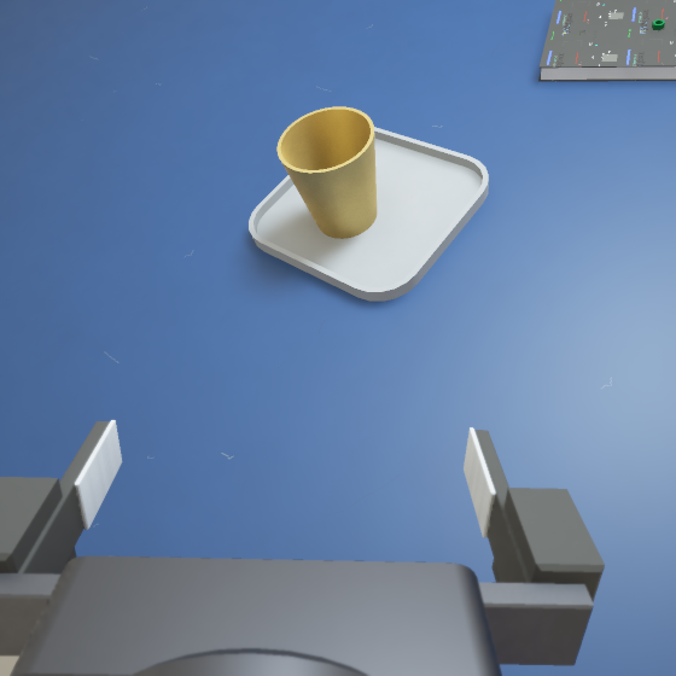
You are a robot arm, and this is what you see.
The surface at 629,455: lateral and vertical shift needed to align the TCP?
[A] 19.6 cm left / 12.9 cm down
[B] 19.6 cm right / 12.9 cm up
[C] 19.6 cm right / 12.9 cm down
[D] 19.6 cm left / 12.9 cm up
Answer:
[C] 19.6 cm right / 12.9 cm down
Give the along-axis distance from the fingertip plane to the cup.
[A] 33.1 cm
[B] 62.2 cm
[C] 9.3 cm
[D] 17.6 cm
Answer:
[A] 33.1 cm
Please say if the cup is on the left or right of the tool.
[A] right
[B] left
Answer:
[A] right
